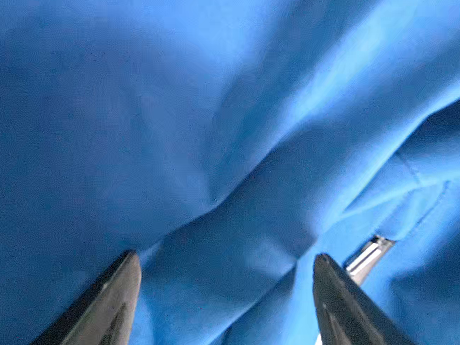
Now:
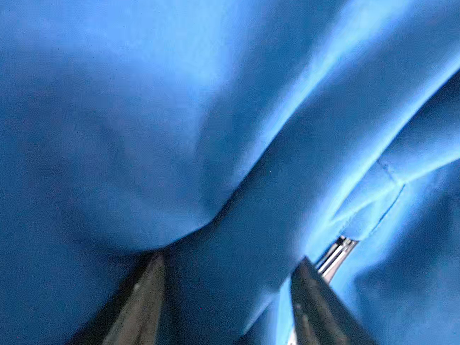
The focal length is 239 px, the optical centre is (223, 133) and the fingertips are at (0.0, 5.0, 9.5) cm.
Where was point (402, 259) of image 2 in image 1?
[443, 266]
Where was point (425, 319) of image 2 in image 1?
out of view
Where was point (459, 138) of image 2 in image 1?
out of view
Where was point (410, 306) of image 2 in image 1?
[449, 313]
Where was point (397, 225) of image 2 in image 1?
[438, 231]
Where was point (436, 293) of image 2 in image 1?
out of view
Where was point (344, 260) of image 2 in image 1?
[380, 260]
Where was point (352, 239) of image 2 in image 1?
[387, 239]
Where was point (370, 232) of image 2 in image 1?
[407, 235]
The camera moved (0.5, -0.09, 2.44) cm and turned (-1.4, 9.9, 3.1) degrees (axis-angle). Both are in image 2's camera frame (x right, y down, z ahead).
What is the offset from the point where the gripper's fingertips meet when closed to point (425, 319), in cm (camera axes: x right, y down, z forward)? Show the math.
Same point in image 1: out of view, so can't triangulate
Depth ≈ 11.6 cm
Right of the camera ≈ 9.8 cm
Down from the camera ≈ 8.5 cm
Offset = (right, down, depth) - fingertips = (9.8, 8.5, 11.6) - (0.0, 5.0, 9.5) = (9.8, 3.5, 2.1) cm
Between the fingers? no
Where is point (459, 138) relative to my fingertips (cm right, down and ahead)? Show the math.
Same point in image 1: out of view, so can't triangulate
Depth ≈ 7.7 cm
Right of the camera = (x - centre x) · depth / focal length = (459 - 223) · 7.7 / 239 = 7.6 cm
Down from the camera = (y - centre y) · depth / focal length = (138 - 133) · 7.7 / 239 = 0.2 cm
Offset = (right, down, depth) - fingertips = (7.6, 0.2, 7.7) - (0.0, 5.0, 9.5) = (7.6, -4.8, -1.8) cm
Between the fingers? no
